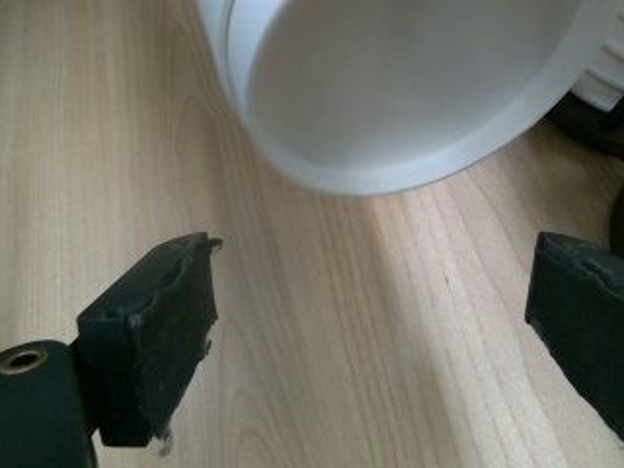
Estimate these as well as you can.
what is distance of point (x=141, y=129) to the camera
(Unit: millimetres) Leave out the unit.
232
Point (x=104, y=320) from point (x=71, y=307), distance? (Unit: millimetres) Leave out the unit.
154
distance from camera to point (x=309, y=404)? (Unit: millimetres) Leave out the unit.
165
